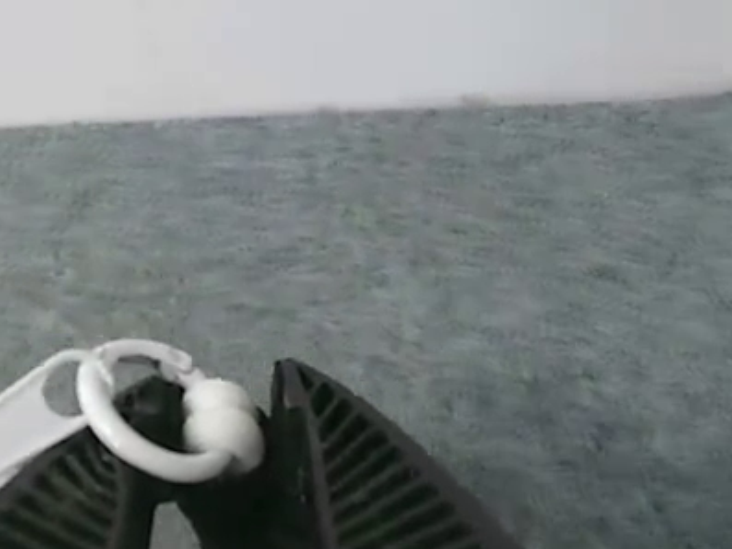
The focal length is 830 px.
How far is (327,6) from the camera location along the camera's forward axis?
39.4cm

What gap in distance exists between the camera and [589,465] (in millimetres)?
294

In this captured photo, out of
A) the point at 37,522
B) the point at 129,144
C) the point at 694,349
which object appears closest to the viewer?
the point at 37,522

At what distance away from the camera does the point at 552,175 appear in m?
0.38

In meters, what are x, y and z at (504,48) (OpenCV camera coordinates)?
(0.068, -0.112, 0.411)

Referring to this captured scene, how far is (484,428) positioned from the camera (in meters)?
0.31

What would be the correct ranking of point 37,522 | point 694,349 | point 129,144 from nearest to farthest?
point 37,522 → point 694,349 → point 129,144

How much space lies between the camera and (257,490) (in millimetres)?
121

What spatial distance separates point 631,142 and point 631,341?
0.344 ft

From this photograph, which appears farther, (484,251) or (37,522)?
(484,251)

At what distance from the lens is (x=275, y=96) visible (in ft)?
1.45

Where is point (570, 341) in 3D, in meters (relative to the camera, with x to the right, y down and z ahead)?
(0.077, 0.025, 0.324)

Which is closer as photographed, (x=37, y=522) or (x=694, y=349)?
(x=37, y=522)

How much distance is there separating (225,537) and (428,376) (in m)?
0.21

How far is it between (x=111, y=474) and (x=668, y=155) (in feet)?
1.06

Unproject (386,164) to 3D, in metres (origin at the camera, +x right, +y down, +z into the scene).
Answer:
(0.010, -0.052, 0.396)

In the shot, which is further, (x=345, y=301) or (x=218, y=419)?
(x=345, y=301)

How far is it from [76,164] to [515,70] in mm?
235

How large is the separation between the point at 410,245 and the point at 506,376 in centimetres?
7.6

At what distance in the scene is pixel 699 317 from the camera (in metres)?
0.32

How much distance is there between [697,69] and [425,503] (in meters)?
0.37

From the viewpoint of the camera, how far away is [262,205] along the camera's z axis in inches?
15.39

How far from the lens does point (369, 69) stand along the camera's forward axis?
0.42 m
